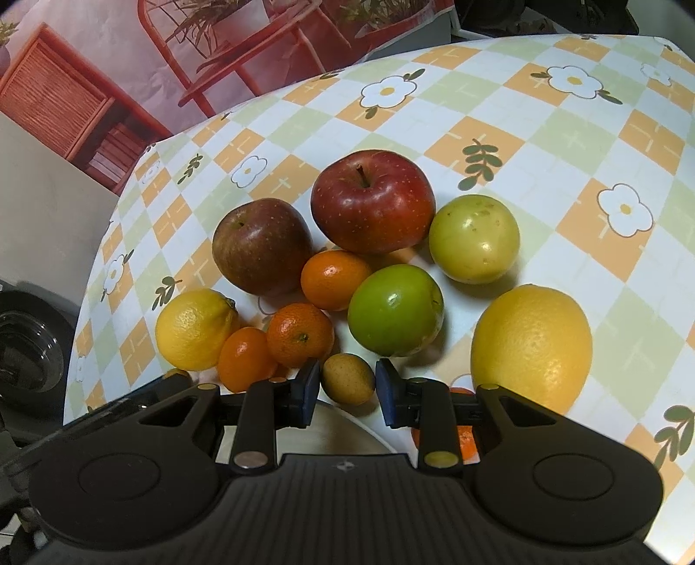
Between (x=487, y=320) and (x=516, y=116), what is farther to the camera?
(x=516, y=116)

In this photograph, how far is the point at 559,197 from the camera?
0.551 feet

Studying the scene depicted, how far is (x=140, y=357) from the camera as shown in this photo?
27.0 centimetres

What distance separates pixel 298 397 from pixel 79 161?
2.678 feet

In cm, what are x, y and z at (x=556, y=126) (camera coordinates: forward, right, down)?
(18.5, 15.9, -12.1)

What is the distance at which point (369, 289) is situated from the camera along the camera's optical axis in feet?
0.502

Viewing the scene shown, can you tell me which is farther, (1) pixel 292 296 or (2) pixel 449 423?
(1) pixel 292 296

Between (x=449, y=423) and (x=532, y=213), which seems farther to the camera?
(x=532, y=213)

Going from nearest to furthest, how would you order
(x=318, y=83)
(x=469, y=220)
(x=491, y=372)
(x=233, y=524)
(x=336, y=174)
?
(x=233, y=524) → (x=491, y=372) → (x=469, y=220) → (x=336, y=174) → (x=318, y=83)

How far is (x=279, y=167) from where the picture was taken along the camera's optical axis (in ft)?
0.926

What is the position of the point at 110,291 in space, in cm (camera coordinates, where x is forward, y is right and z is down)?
(34.3, -30.6, 0.7)

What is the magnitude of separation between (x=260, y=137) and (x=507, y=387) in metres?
0.329

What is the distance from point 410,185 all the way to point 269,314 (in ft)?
0.428

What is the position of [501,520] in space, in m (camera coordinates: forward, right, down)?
(0.037, 0.025, 0.037)

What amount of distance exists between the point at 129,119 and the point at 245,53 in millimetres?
322

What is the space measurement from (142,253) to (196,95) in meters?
0.534

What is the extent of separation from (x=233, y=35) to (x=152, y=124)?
0.290 m

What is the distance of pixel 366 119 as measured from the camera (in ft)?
0.864

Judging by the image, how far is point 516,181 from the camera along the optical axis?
0.185m

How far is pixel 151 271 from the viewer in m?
0.311

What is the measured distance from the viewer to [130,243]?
36.1 cm

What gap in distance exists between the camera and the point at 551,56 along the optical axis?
8.32 inches

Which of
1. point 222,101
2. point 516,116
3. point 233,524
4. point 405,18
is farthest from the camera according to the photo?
point 405,18
